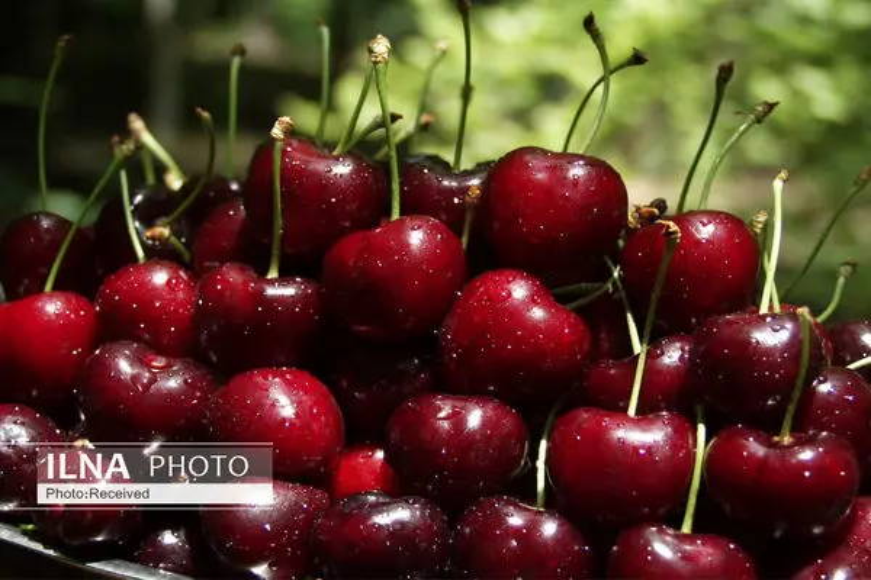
- Give the depth of the cherry at [783, 479] relative to the camera. I need it in m. No need to be exact. Digits only.
= 0.26
- What is the distance between the camera and the cherry stem at [652, 311]? I need it in m. No need to be exact. Digits only.
= 0.28
- What distance separates point [132, 416] from the camera? I need it in m. No need to be exact. Digits only.
= 0.30
- What's the range from the camera to point [733, 277]? I need it in m. No need to be exact. Digits only.
= 0.29
- Is distance camera to point [684, 369] smaller than 0.12 m?
= no
- Is point [106, 408] more than 0.48 m from where the picture was taken?
= no
